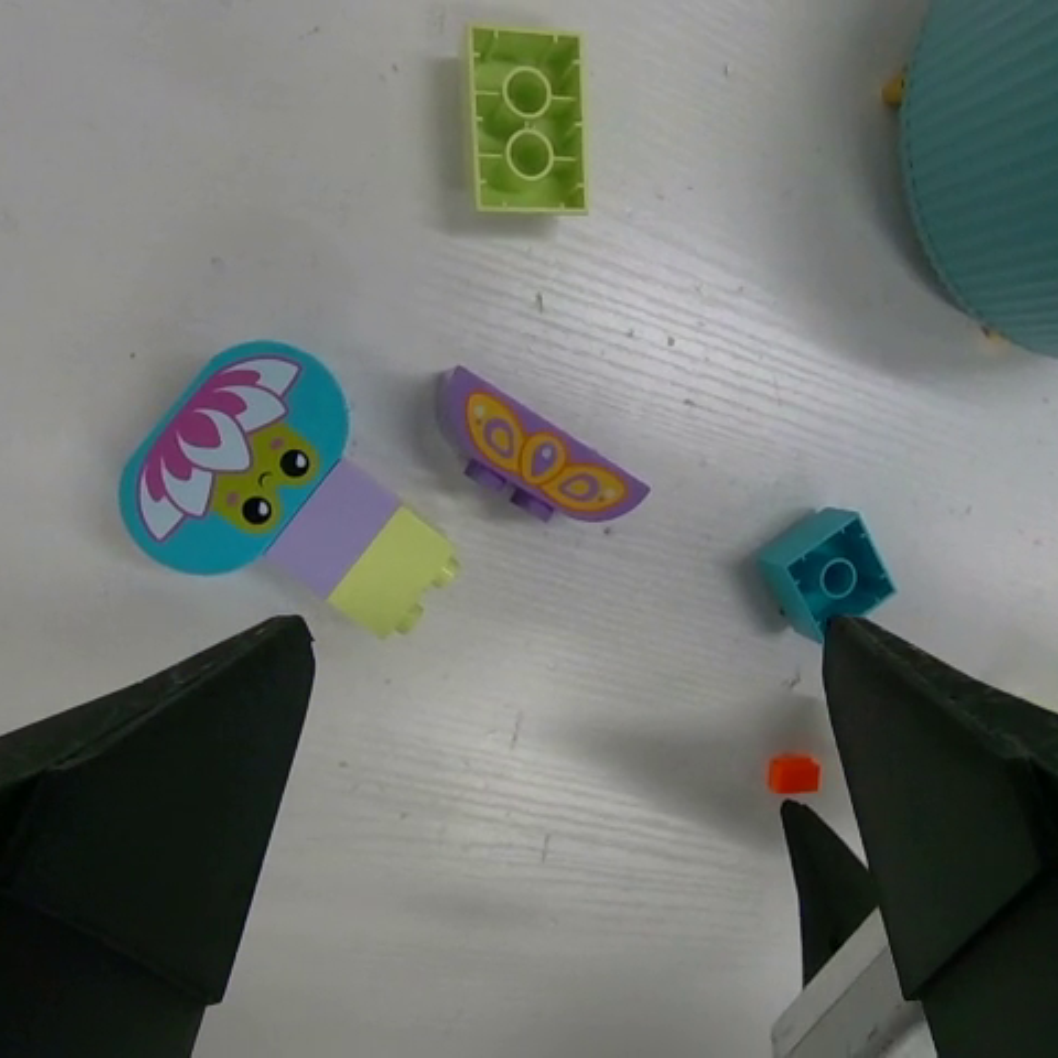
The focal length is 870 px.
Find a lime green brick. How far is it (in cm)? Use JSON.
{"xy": [527, 76], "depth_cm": 23.1}
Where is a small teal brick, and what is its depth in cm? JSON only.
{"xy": [825, 571], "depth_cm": 27.5}
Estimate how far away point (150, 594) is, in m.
0.239
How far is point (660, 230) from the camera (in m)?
0.267
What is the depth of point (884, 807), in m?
0.118
